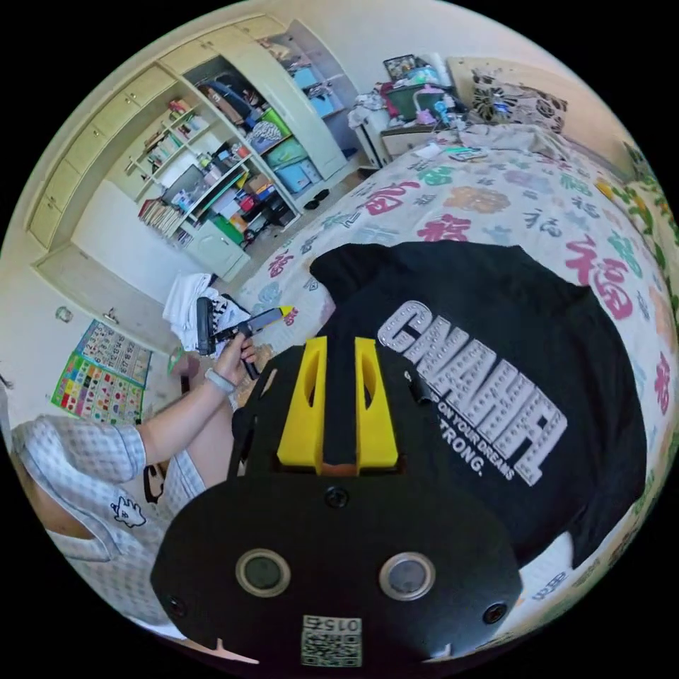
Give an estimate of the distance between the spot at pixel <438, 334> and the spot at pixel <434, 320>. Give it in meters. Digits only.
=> 0.027
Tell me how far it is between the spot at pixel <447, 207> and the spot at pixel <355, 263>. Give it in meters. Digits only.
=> 0.312
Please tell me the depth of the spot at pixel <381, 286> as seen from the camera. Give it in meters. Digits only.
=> 0.386
